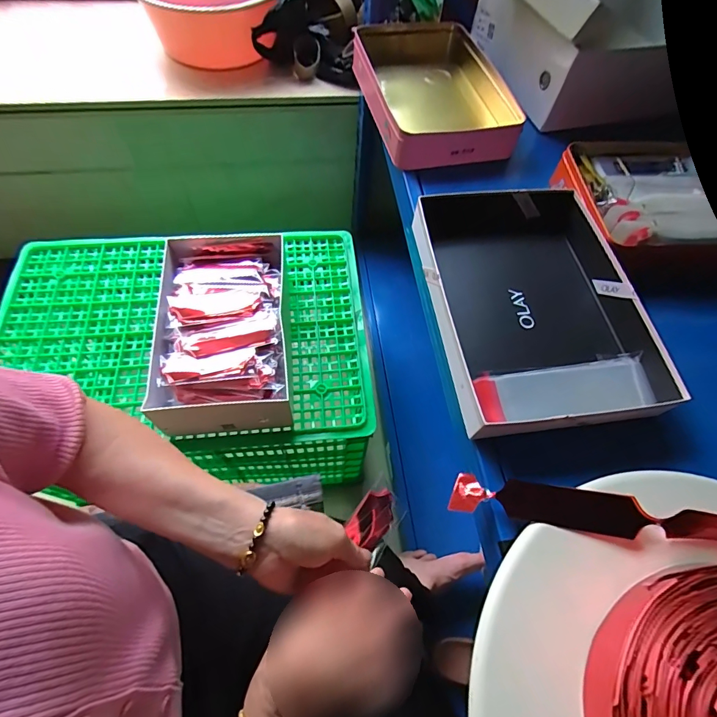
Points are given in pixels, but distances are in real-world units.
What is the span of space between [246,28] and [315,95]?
7.40 inches

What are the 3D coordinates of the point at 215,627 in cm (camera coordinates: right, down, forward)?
(-14.1, 26.5, 40.1)

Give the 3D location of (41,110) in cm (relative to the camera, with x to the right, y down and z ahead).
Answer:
(-71.3, -55.9, 91.8)

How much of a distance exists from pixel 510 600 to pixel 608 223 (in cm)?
45.0

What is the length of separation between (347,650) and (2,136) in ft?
4.306

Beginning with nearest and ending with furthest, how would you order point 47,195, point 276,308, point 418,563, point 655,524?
1. point 655,524
2. point 276,308
3. point 418,563
4. point 47,195

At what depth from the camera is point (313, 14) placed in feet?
2.971

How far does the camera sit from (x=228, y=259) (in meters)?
0.716

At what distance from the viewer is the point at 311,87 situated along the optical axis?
3.157 ft

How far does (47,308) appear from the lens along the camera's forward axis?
0.760 meters

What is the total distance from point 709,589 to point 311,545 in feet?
1.015

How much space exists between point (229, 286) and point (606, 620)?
0.635 meters

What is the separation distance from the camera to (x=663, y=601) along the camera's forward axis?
0.312 meters

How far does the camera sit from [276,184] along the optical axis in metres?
1.216

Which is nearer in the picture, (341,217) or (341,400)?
(341,400)

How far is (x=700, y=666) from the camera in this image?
291 mm

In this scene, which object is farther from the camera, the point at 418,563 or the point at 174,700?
the point at 418,563

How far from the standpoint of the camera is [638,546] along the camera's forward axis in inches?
14.23

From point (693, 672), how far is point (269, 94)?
1211 mm

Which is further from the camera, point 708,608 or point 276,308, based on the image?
point 276,308

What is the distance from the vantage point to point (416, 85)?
73.9 cm

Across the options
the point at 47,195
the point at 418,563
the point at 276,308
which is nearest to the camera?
the point at 276,308

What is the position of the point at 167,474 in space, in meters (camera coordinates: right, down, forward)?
(-0.153, 0.093, 0.326)
